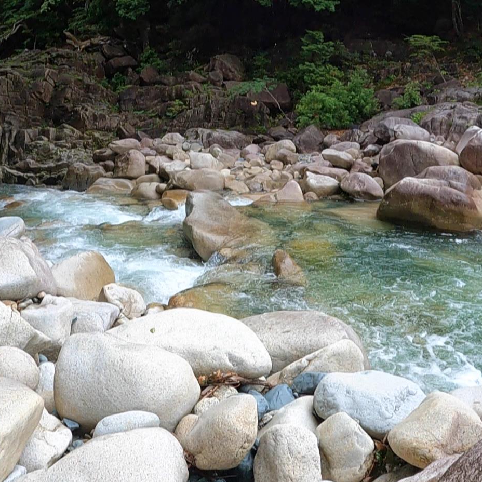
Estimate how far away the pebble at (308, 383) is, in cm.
440.6
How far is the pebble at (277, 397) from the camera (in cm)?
425.4
